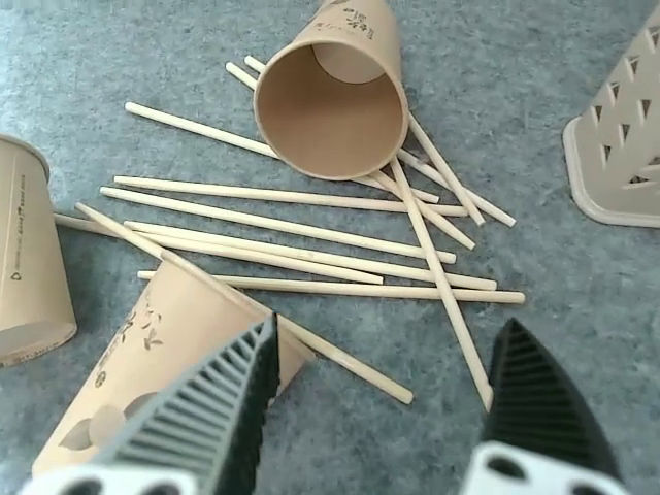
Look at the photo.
Q1. Now find how far the spot at pixel (86, 215) is from the spot at pixel (640, 421). Report lengths in inches. No need to be exact. Just the number.
A1. 11

Q2. Now find how far the spot at pixel (89, 351) is from the spot at pixel (127, 54). Report lengths in inches. No need to be exact. Just the number.
A2. 8

Q3. Now find how far the spot at pixel (502, 125) is from the spot at pixel (648, 140). Report lengths in inches. No need to be exact. Just the number.
A3. 3

Q4. Please tell me the depth of the spot at pixel (127, 54) as seen from the camera. Report lengths in inches. No need to be exact. Just the number.
A4. 12

Q5. Where along the depth axis is the spot at pixel (86, 215), counting from the camera (inches)? No need to be exact. Just the number.
A5. 10

Q6. The spot at pixel (640, 421) — depth (inches)? No need to be exact. Just the number.
A6. 8

